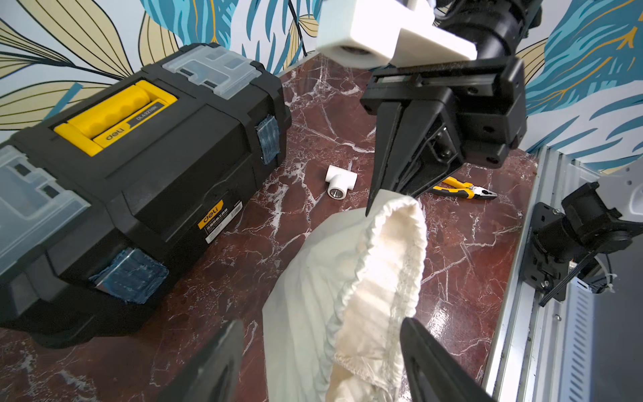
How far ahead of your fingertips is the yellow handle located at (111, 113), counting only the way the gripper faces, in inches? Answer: Close to 9.7 in.
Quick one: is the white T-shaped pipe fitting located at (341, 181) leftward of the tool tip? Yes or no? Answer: no
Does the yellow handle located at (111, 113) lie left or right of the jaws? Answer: The answer is left.
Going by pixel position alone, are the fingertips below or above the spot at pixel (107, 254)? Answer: The fingertips appear below the spot at pixel (107, 254) in the picture.
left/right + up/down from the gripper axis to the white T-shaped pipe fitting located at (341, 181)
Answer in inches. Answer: Move 1.6 in right and 3.3 in down.
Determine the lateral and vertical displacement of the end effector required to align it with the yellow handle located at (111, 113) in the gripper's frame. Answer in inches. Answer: You'd move 10.7 in left and 2.0 in up.
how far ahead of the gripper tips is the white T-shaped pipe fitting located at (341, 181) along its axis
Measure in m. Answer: Roughly 0.354 m.
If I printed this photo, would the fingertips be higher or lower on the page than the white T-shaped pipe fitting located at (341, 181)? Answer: The fingertips are lower in the photo.
